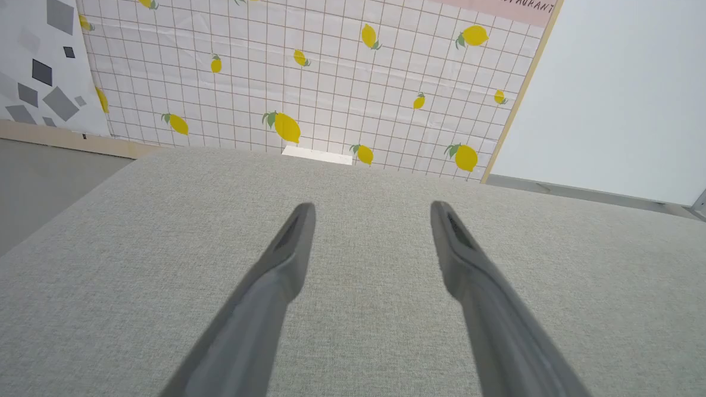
[request] camera to point 352,360 distance pls
[reply] About 0.199 metres.
[request] Estimate the distance from the camera to point 621,122.
[reply] About 1.050 metres.
[request] From the camera, how far is point 376,93?
[reply] About 0.854 metres.
[request] Any idea how far point 376,93 is from point 439,22?
[reply] About 0.246 metres.
